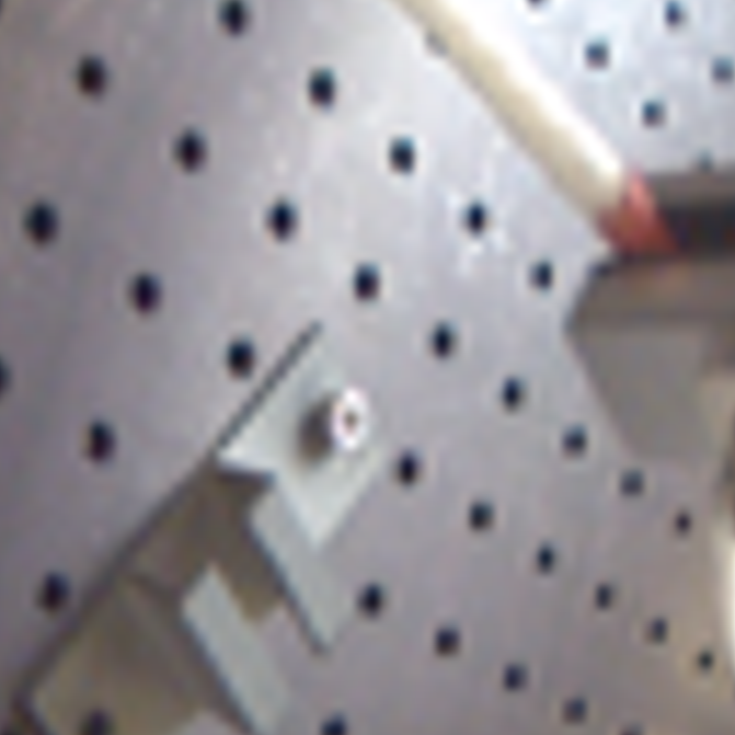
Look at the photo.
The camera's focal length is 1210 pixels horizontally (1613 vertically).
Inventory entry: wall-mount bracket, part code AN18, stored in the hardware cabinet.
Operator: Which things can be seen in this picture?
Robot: A perforated grey panel, a metal bracket with a screw, a cream rod with a reddish end and a grey angular object are in view.
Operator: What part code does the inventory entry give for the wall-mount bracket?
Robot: The part code given for the wall-mount bracket is AN18.
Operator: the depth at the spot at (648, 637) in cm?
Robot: 33.5 centimetres
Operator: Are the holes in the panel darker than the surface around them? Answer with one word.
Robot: Yes
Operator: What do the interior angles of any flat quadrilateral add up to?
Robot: The interior angles of a flat quadrilateral add up to 360 degrees.
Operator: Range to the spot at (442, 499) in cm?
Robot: 28.3 centimetres
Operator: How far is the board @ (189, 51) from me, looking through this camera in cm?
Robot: 24.1 centimetres
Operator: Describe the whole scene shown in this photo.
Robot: The photo is a blurry close-up of a pale grey surface covered in rows of dark round holes. A light-coloured metal bracket is fastened to it with a screw at the lower left. A cream rod with a reddish end and a grey angular object are at the upper right.
